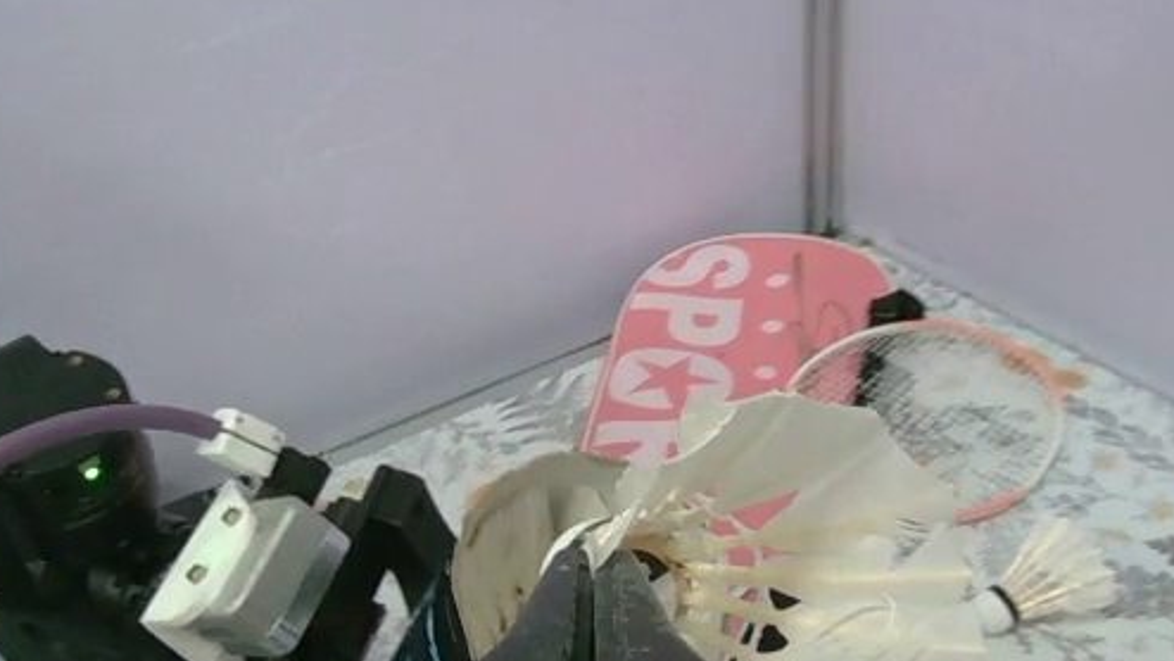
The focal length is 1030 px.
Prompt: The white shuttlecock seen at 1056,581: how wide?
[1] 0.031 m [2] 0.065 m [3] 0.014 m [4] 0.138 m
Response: 2

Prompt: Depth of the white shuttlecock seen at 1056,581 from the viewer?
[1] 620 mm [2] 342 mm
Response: 1

